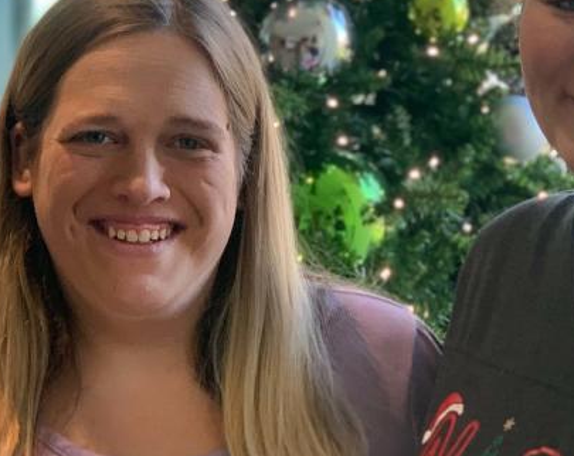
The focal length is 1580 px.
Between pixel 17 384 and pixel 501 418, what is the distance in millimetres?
543

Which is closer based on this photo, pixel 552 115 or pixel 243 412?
pixel 552 115

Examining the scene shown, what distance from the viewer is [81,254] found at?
175 centimetres

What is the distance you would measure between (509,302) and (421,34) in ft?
3.46

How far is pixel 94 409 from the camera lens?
1.80m

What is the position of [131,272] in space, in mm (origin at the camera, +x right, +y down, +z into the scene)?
(-169, 49, 1738)

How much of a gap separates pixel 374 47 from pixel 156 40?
993 mm

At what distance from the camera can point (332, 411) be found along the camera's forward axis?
1824mm

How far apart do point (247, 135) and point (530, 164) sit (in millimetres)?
924

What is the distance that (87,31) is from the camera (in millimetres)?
1765

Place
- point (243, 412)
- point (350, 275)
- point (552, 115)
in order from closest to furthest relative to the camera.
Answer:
point (552, 115)
point (243, 412)
point (350, 275)

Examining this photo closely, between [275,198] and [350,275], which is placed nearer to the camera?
[275,198]

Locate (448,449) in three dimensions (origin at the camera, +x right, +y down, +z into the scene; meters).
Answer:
(0.17, 0.24, 1.67)

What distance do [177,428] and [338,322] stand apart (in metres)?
0.26

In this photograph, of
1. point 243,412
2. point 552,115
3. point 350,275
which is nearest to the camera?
point 552,115

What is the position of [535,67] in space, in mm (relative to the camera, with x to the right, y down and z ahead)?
(237, -154, 1502)

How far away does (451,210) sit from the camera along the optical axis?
2.60 metres

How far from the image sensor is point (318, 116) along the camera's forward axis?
8.70 feet

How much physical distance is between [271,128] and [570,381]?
53 centimetres

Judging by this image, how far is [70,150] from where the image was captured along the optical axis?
174cm

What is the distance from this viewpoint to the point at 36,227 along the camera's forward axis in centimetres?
188

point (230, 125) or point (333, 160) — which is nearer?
point (230, 125)

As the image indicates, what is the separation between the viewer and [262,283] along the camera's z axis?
185 centimetres
